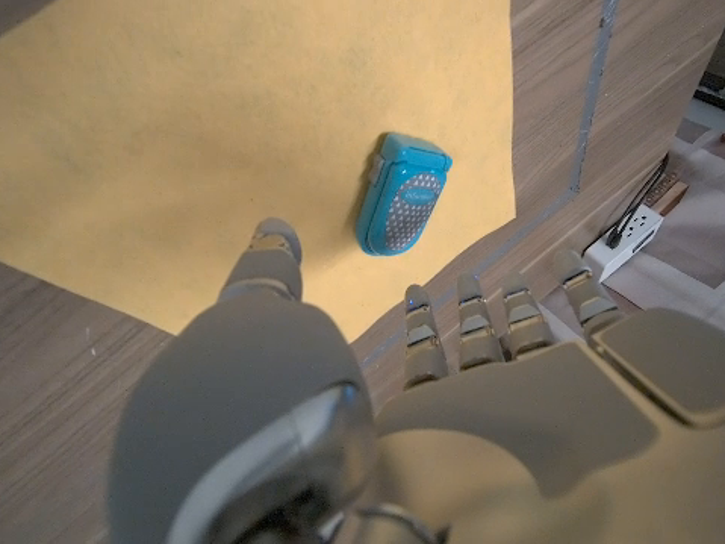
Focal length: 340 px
Input: The arm must reach the phone, starting from the felt; which direction across the image is that, right or left?
Output: Right.
Input: Told to pick the object farther right in the photo, which should the robot choose: the phone or the felt?
Output: The phone.
